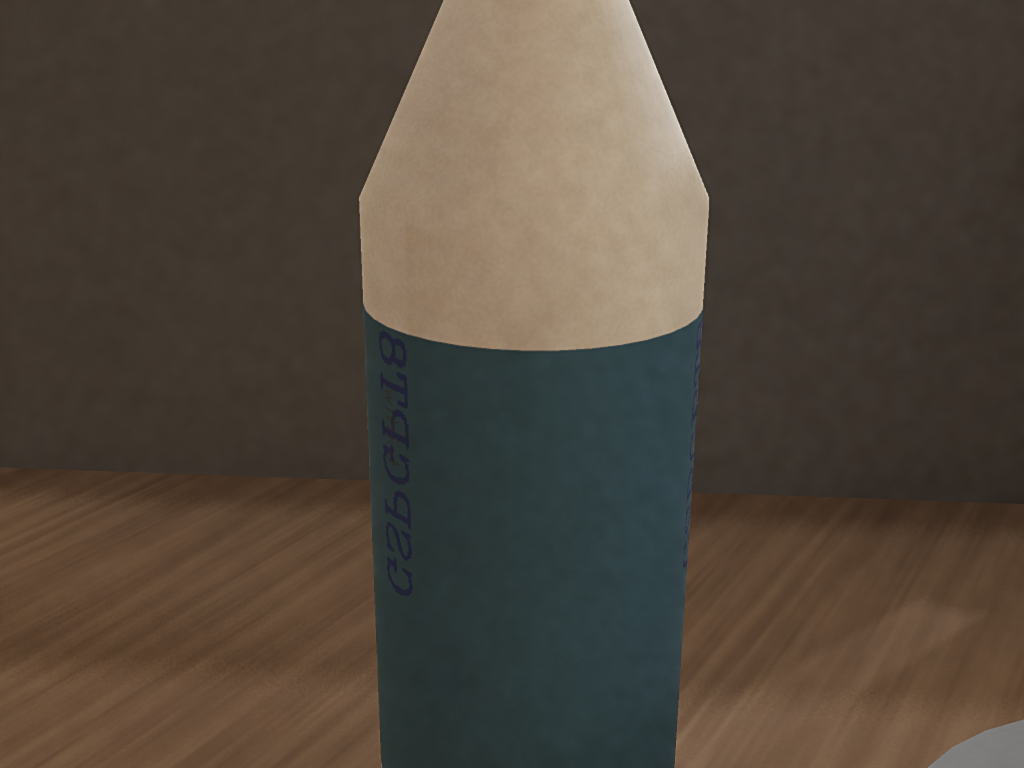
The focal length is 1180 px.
Query: how far away is the point at 528,161 from the camera in this shot
Measure in cm. Format: JSON
Result: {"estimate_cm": 18}
Query: What's the depth to the point at 987,155? Measure in cm. Format: JSON
Result: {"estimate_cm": 35}
Query: How far away does the point at 605,304 sit from the point where this was shot? Measure in cm. Format: JSON
Result: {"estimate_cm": 18}
Query: does the camera sit more than 80 centimetres from the point at 898,368
Format: JSON
Result: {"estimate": false}
Query: How far does the point at 1000,283 lie from the point of view of this shot? Measure in cm. Format: JSON
Result: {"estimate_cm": 37}
Query: I want to know how far the point at 393,397 is from the point at 528,161. Measure in cm. Format: JSON
Result: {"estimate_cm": 5}
Query: Tell me how far into the scene the point at 677,481 sits, measured from the camera. Measure in cm. Format: JSON
Result: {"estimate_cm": 21}
Query: what depth is the point at 393,397 at
Measure in cm. Format: JSON
Result: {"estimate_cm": 20}
